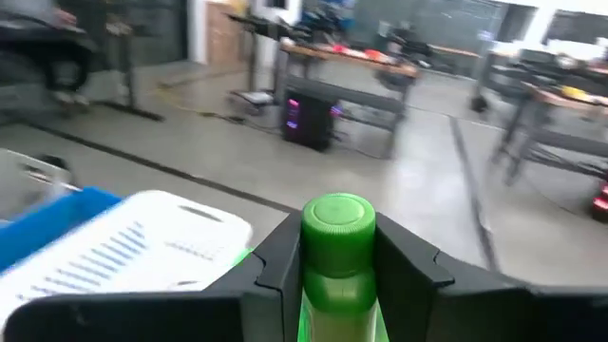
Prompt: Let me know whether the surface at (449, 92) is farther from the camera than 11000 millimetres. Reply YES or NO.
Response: NO

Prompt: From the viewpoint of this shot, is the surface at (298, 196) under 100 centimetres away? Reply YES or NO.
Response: NO

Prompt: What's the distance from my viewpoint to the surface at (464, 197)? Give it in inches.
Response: Around 100.0 inches

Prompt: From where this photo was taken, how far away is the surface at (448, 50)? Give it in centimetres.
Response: Around 470.1 centimetres

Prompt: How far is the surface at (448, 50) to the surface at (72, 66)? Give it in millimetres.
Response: Around 4754 millimetres

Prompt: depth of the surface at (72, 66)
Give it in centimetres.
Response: Around 257.7 centimetres

